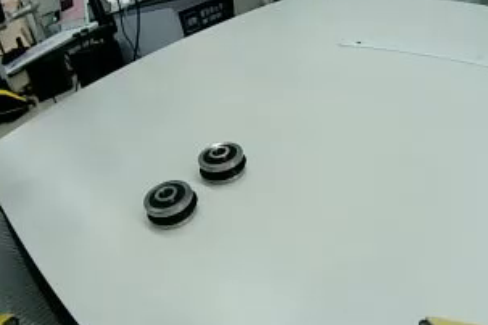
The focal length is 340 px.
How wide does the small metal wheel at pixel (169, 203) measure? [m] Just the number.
0.042
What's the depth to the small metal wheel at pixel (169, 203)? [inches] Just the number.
10.5
